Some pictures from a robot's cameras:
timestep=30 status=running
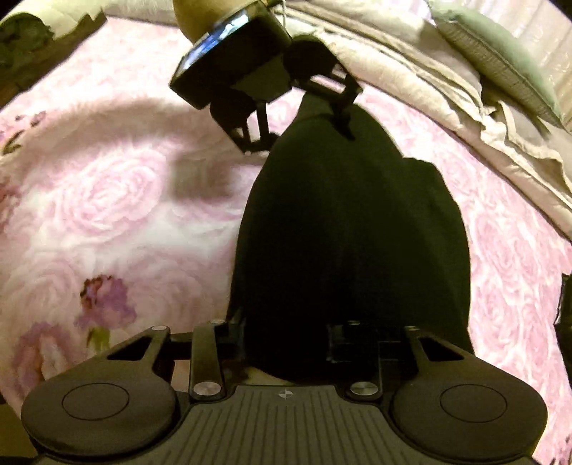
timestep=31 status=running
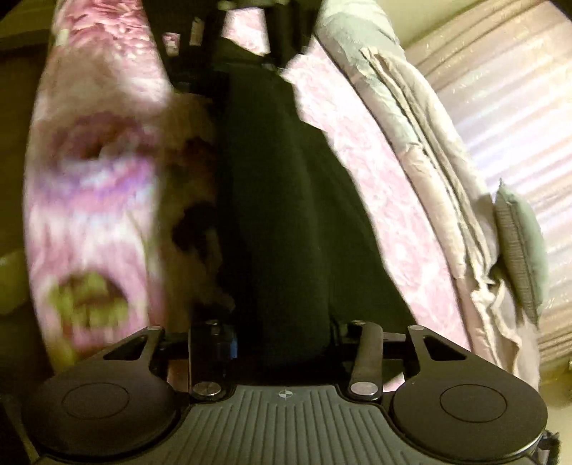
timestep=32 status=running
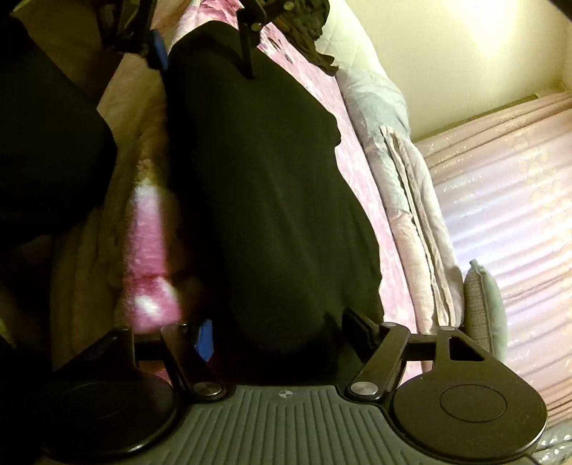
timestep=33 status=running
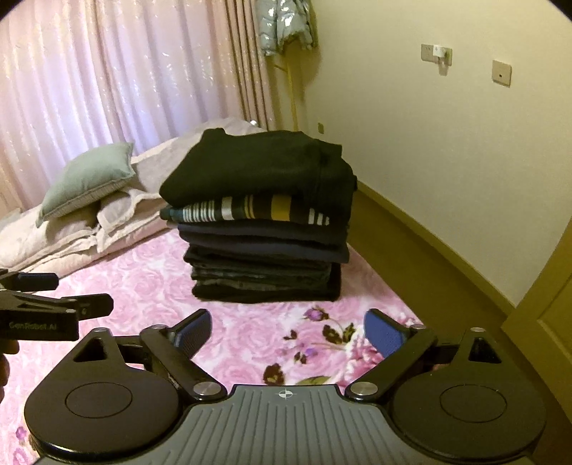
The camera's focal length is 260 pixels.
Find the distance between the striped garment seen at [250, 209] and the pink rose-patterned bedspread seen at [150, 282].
about 47.3 centimeters
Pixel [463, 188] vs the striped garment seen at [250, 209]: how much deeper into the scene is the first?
about 65.4 centimeters
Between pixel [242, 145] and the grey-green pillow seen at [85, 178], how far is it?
about 63.2 centimeters
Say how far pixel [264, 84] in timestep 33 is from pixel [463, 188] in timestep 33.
about 152.9 centimeters
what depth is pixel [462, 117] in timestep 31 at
about 125.2 centimeters
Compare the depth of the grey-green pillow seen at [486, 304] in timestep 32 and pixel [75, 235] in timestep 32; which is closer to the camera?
pixel [75, 235] in timestep 32
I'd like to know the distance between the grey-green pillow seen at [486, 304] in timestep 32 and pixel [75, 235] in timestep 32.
about 89.0 centimeters
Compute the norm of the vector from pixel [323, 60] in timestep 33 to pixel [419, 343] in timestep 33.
about 206.2 centimeters
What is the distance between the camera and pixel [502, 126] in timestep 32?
about 130.1 centimeters
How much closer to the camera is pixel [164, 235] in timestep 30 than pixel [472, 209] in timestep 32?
125.2 centimeters
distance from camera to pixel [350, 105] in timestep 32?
about 91.8 centimeters
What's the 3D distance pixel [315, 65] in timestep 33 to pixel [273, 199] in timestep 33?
about 179.9 centimeters
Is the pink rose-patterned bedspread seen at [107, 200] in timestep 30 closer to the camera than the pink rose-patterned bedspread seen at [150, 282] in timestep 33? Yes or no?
yes
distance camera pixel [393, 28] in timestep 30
about 35.9 centimeters
